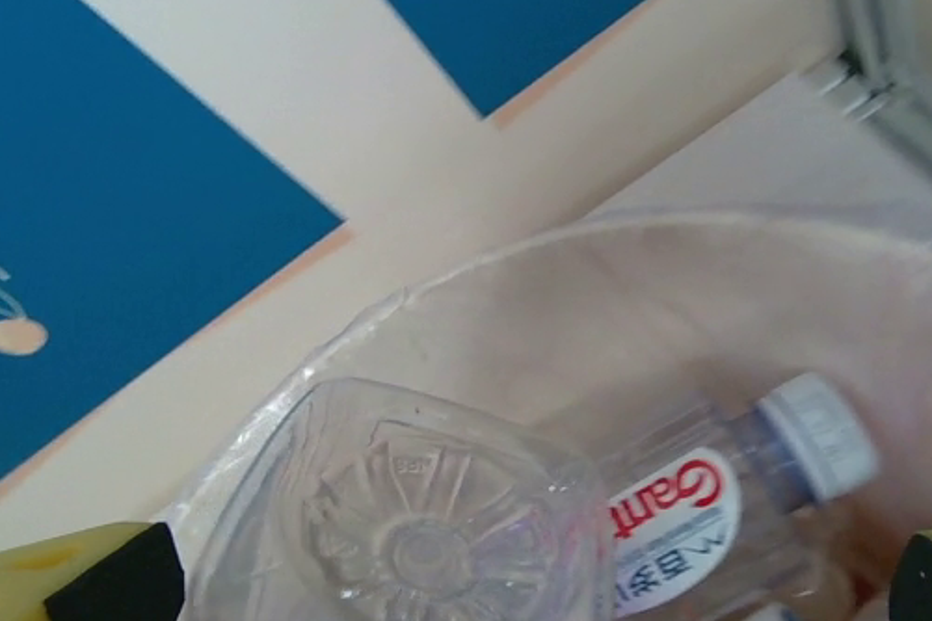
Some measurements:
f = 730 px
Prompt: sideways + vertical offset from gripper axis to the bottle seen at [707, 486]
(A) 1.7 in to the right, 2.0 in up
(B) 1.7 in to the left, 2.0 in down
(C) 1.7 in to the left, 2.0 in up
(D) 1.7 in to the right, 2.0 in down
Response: (D) 1.7 in to the right, 2.0 in down

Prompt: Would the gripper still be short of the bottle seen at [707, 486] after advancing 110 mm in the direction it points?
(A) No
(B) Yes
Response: (A) No

